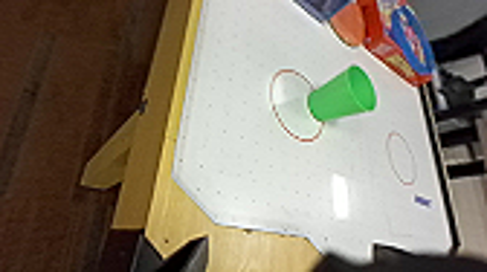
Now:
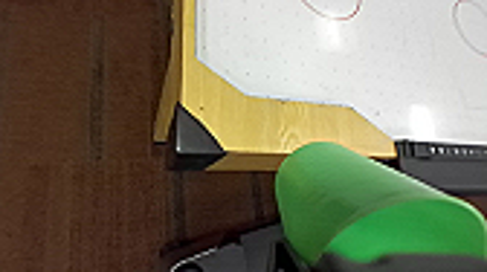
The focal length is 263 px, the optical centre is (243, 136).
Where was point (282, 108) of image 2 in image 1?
[247, 238]
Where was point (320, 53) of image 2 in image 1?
[286, 174]
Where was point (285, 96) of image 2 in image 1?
[250, 222]
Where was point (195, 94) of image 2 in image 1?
[162, 222]
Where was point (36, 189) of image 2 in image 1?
out of view
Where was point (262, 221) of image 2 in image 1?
out of view
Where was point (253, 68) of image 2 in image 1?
[224, 186]
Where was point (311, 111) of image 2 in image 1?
[273, 242]
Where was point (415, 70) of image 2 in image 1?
[358, 196]
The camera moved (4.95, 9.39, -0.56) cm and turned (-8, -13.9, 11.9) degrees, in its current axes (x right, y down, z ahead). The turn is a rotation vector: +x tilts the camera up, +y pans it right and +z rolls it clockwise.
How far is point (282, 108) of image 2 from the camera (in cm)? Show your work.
Match in image 1: (247, 238)
Lens distortion: small
Without the rotation = (247, 238) rotated by (8, 13.9, -11.9) degrees = (328, 192)
Disparity in y = 192 − 108 = 84 px
Pixels from centre = 192 − 136 = 56 px
Depth = (focal length × move down − pixels from centre × move ahead) / disparity = (263 × 9.39 − 56 × (-0.56)) / 84 = (2469.57 − (-31.36)) / 84 = 2500.93 / 84 = 29.8 cm
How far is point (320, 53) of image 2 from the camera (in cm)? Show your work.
Match in image 1: (286, 174)
Lens distortion: small
Without the rotation = (286, 174) rotated by (8, 13.9, -11.9) degrees = (358, 121)
Disparity in y = 121 − 53 = 68 px
Pixels from centre = 121 − 136 = -15 px
Depth = (focal length × move down − pixels from centre × move ahead) / disparity = (263 × 9.39 − (-15) × (-0.56)) / 68 = (2469.57 − 8.4) / 68 = 2461.17 / 68 = 36.2 cm
